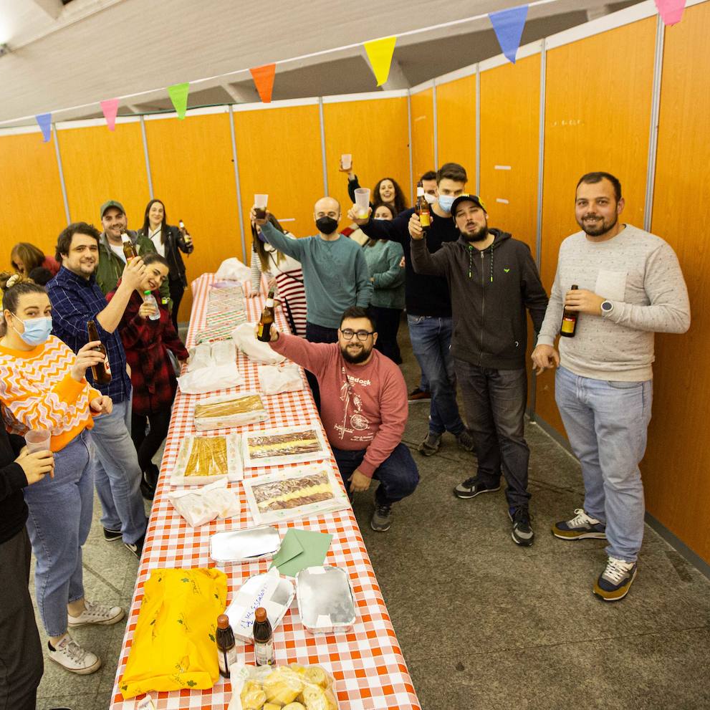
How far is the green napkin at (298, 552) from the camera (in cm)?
177.3
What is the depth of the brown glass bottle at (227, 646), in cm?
134.2
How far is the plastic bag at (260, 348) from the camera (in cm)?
340.1
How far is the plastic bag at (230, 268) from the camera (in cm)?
579.7
